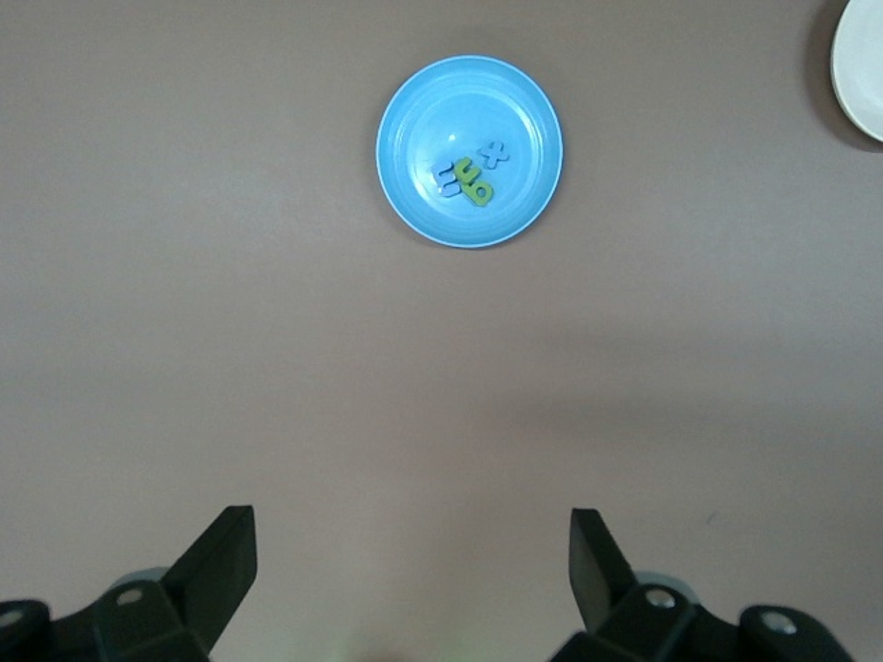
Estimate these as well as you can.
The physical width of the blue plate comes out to 20.1 cm.
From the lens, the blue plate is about 59.7 cm away.
